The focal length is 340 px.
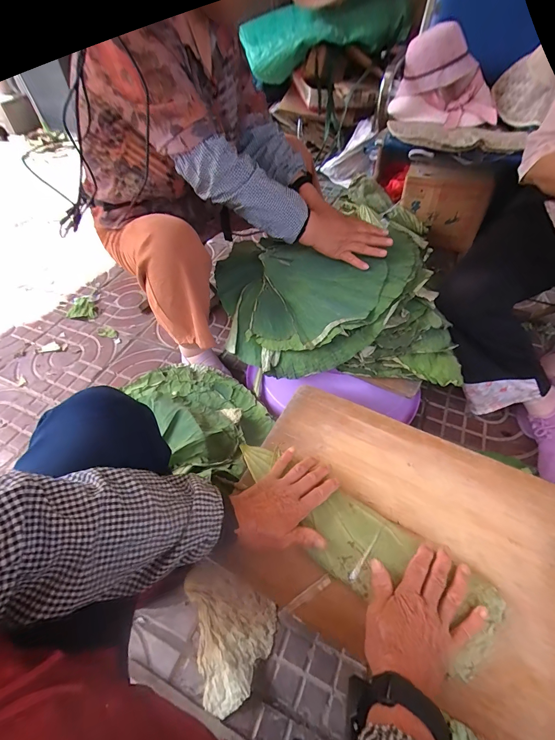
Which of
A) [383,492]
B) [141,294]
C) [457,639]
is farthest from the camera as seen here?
[141,294]

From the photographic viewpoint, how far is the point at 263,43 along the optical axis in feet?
5.666

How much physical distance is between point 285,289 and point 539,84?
111.3 cm

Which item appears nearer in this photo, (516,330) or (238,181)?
(238,181)

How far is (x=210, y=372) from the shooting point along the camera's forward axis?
96.3cm

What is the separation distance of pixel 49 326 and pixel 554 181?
4.962 ft

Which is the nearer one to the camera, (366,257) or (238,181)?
(238,181)

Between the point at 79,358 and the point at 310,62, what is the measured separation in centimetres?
184.8

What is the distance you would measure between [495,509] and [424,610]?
212mm

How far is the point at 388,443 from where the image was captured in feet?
1.896

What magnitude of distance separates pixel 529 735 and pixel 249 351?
0.683m

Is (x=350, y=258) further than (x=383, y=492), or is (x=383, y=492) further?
(x=350, y=258)

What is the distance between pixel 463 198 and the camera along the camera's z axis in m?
1.289

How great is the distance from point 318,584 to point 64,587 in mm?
298

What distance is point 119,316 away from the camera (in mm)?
1250

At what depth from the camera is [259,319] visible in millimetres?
772

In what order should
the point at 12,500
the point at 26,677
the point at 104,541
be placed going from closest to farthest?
the point at 26,677
the point at 12,500
the point at 104,541

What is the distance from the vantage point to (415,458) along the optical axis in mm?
557

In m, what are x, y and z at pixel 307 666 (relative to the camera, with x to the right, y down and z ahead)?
(0.052, 0.522, 0.607)

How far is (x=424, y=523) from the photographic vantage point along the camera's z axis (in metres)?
0.500

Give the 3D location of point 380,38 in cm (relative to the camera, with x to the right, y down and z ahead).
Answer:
(47.4, -152.4, 158.3)

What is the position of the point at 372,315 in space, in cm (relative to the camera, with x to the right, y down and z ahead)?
(19.8, -11.3, 71.9)

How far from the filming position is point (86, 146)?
801 millimetres
